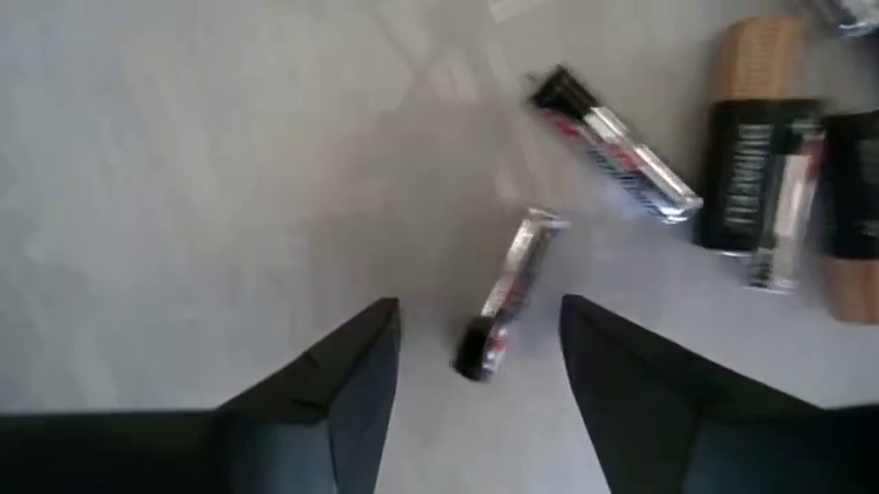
What planar move lines the claw up with the small silver-and-black battery at (501, 298), no forward motion (mm)? A rough figure will do. -> Right: 5 mm, up: 7 mm
